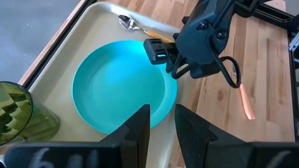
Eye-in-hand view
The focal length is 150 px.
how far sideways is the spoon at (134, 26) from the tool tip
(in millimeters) left by 62
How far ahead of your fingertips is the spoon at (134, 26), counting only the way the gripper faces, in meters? 0.414
